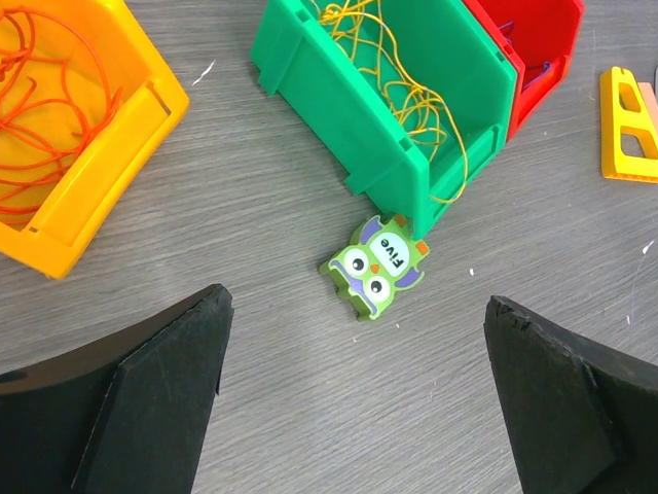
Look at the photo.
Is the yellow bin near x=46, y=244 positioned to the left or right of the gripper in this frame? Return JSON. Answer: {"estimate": "left"}
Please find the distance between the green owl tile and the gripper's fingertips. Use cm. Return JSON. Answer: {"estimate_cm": 14}
